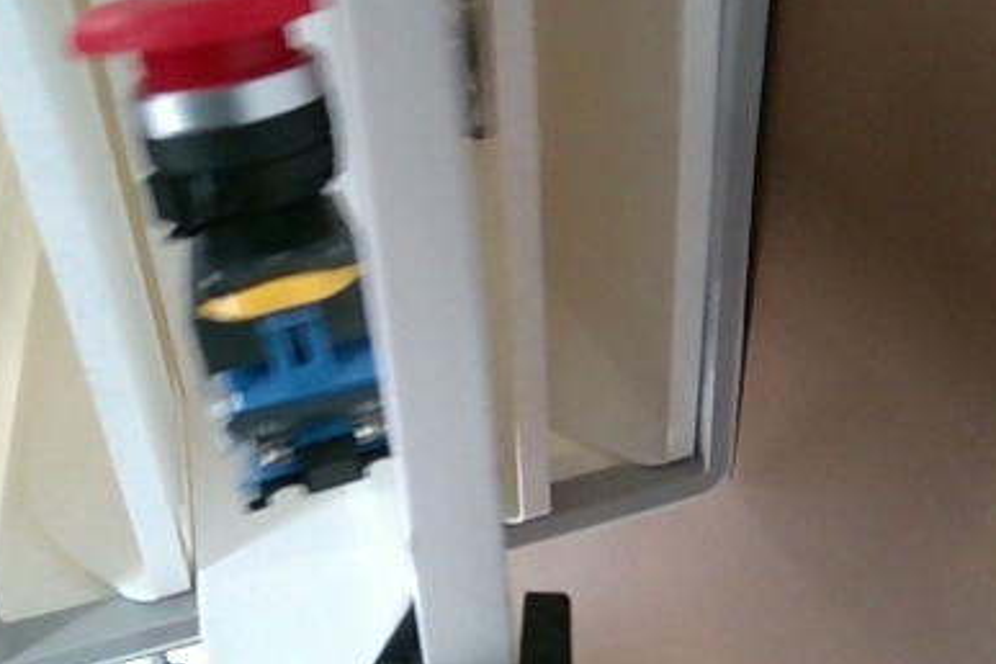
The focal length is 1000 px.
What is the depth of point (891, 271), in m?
0.287
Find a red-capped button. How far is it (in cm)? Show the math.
Location: (209, 34)
Edge pixels: (88, 54), (291, 21)
Apparent span = sqrt((291 - 88)**2 + (54 - 21)**2) = 206 px
True span ~ 2.9 cm
Distance from the camera = focal length * true span / apparent span = 1000 * 2.9 / 206 = 14.1 cm
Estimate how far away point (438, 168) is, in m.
0.109
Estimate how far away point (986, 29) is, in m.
0.235
